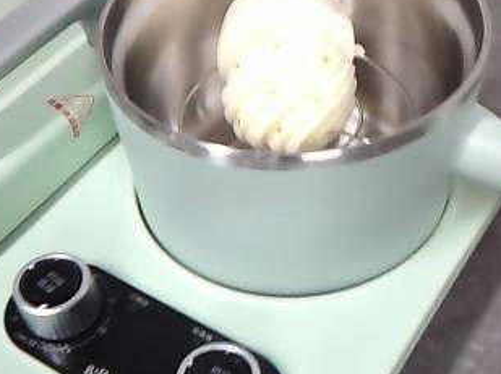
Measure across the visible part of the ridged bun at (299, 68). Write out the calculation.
Physical size: about 6.2 cm
Endpoints: (218, 56), (356, 77)
Size in pixels = sqrt((356 - 218)^2 + (77 - 56)^2) = 140 px
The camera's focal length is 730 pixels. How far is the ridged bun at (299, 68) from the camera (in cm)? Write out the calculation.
Depth = focal length * physical size / size in pixels = 730 * 6.2 / 140 = 32.3 cm
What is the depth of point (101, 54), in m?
0.287
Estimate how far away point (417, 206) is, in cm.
29.9
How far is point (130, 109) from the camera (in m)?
0.276
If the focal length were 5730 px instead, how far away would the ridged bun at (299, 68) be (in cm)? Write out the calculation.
Depth = focal length * physical size / size in pixels = 5730 * 6.2 / 140 = 253.8 cm
